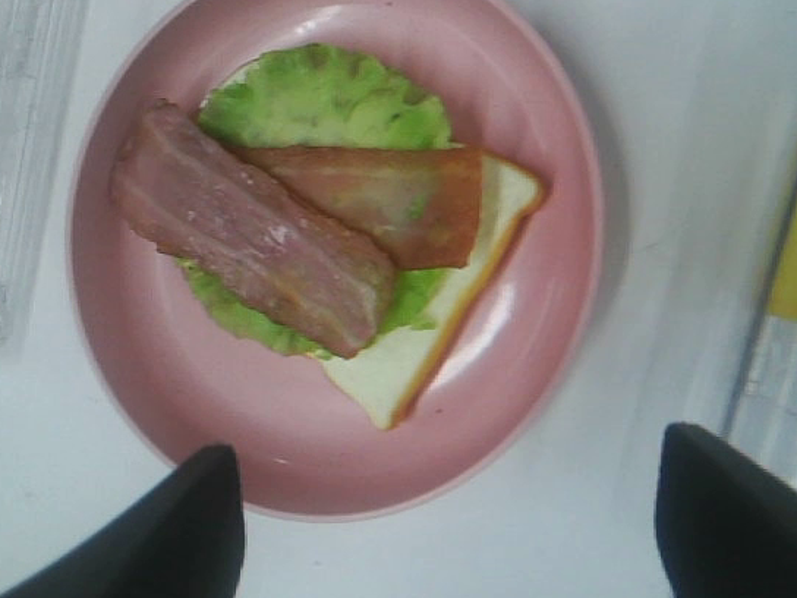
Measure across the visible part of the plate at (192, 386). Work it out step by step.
Real size ≈ 20.3 cm
Opposite edges: (69, 245), (599, 245)
Apparent size = 599 - 69 = 530 px
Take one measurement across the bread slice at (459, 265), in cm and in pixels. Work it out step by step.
Real size ≈ 10.5 cm
Opposite edges: (354, 399), (531, 174)
Apparent size = sqrt((531 - 354)^2 + (399 - 174)^2) = 286 px
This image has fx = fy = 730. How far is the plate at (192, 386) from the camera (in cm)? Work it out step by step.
Depth = focal length * real size / apparent size = 730 * 20.3 / 530 = 28.0 cm
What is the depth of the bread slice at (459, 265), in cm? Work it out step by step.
Depth = focal length * real size / apparent size = 730 * 10.5 / 286 = 26.8 cm
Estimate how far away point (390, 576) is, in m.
0.299
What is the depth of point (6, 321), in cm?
33.2
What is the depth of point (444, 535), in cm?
29.4
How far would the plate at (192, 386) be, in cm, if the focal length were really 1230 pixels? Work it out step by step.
Depth = focal length * real size / apparent size = 1230 * 20.3 / 530 = 47.1 cm
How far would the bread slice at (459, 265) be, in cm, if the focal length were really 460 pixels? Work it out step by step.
Depth = focal length * real size / apparent size = 460 * 10.5 / 286 = 16.9 cm
